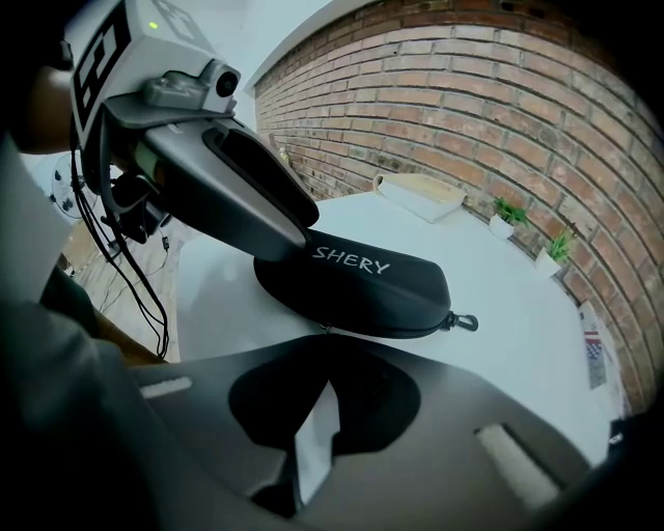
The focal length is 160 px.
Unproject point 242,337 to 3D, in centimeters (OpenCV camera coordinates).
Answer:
(-7.1, 6.2, 10.8)

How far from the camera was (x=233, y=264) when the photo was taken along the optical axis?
0.160m

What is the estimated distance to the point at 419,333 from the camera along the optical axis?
0.335 ft

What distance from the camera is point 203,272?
14.9 cm

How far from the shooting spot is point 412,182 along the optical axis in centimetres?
31.0

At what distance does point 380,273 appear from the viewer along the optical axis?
0.359 feet

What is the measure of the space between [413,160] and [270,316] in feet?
1.859

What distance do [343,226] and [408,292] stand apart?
15.2 centimetres

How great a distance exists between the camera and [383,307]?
0.105 m

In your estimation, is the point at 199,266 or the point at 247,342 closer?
the point at 247,342

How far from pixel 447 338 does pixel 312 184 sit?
40.95 inches

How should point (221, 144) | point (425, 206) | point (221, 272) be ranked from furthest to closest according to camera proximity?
point (425, 206) → point (221, 272) → point (221, 144)

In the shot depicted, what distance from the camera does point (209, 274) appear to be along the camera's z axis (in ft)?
0.485

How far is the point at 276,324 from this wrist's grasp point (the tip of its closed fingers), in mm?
40

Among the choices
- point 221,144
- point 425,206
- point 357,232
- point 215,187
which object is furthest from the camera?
point 425,206

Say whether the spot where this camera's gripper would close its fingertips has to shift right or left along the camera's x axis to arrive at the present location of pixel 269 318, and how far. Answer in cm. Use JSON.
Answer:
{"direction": "left", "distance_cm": 4.5}

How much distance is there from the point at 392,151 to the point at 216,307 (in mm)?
628

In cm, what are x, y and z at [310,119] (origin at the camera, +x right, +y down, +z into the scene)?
(-11.5, -80.5, 71.9)

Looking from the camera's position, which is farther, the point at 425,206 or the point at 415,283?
the point at 425,206

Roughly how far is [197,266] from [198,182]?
15.6 cm

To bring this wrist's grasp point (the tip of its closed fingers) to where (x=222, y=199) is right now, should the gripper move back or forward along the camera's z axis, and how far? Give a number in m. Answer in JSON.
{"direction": "back", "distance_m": 0.053}

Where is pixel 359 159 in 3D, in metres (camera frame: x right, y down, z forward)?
(0.121, -0.425, 0.590)

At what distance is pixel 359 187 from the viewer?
0.657 metres

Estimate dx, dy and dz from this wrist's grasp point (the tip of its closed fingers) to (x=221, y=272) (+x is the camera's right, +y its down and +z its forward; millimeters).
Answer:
(-113, -39, 45)

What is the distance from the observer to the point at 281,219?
0.246ft

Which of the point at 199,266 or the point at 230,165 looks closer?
the point at 230,165

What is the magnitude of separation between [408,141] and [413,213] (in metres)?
0.320
